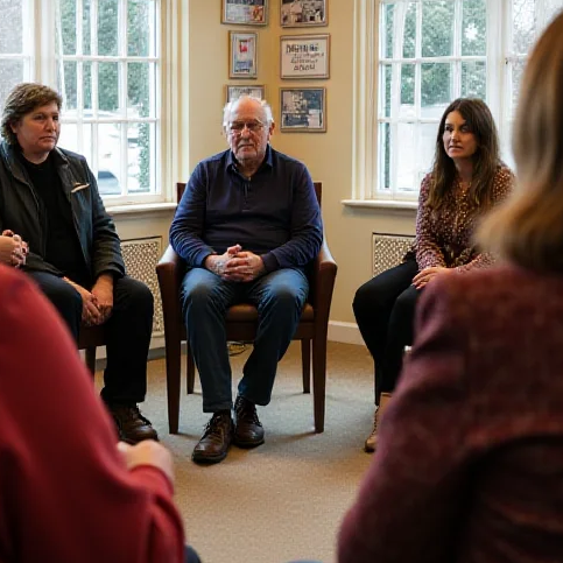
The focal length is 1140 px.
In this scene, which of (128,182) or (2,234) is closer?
(2,234)

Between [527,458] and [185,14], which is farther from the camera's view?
[185,14]

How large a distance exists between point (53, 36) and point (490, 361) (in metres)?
4.48

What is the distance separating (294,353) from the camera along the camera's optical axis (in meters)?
5.65

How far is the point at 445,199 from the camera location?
4.35m

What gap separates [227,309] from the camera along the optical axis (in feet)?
13.8

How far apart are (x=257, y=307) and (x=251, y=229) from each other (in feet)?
1.34

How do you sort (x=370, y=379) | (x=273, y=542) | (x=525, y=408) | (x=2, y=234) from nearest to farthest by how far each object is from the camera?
1. (x=525, y=408)
2. (x=273, y=542)
3. (x=2, y=234)
4. (x=370, y=379)

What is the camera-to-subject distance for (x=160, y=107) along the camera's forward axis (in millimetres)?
5705

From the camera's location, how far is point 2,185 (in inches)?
163

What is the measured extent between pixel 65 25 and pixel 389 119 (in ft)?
5.54

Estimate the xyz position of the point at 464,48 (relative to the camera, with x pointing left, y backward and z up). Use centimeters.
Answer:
(-89, -553, 113)

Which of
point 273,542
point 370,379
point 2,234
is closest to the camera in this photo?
point 273,542

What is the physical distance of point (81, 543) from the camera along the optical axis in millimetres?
1129

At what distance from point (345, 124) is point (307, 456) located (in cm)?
224

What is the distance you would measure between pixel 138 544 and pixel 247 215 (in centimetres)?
337

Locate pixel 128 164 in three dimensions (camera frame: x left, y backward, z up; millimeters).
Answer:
(758, -5622, 578)

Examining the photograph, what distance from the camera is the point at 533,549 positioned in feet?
3.61

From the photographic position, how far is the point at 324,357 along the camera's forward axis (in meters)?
4.25

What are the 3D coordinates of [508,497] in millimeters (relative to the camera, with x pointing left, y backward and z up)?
(-215, -1106, -204)

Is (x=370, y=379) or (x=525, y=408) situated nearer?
(x=525, y=408)

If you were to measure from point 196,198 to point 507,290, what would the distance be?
351cm

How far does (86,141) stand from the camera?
5445mm
